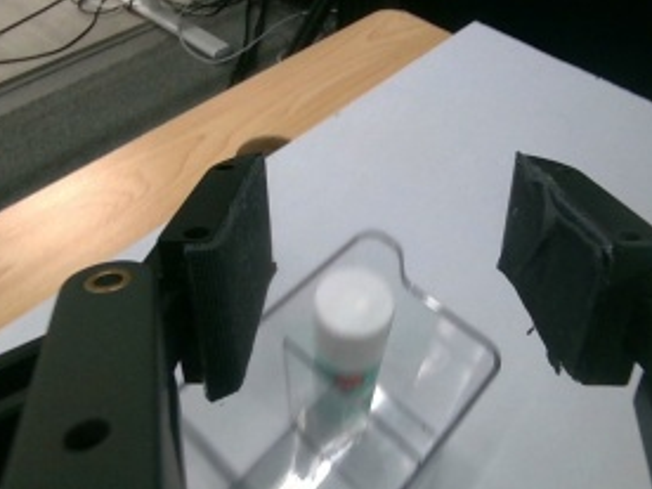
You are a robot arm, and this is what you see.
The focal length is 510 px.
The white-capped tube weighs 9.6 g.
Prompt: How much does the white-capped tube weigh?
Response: 9.6 g

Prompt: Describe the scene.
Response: A robot gripper with open black jaws is above a clear plastic tray holding a small white-capped tube. The tray sits on a white surface beside a light wooden edge. Cables and a grey floor are visible in the background.

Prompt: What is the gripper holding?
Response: Nothing; its jaws are open.

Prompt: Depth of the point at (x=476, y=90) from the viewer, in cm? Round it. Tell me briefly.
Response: Looks like 40 centimetres.

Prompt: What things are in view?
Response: Black gripper jaws, a clear plastic tray, a small white-capped tube, a white surface, a wooden tabletop and some cables.

